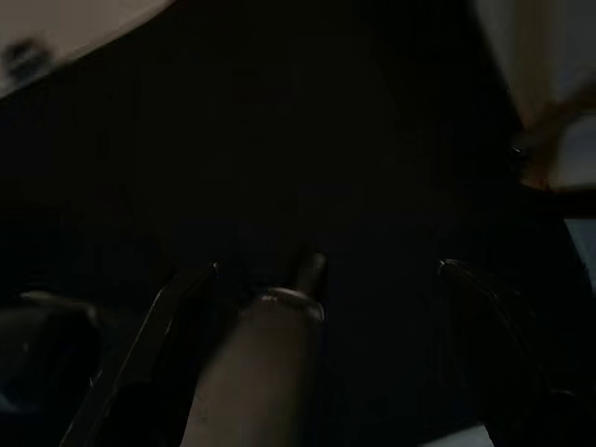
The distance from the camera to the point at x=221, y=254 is 667 mm.
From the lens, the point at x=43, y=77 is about 728 mm away.
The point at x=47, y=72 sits 728 mm from the camera.
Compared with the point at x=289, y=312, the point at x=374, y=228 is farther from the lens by 366 mm.
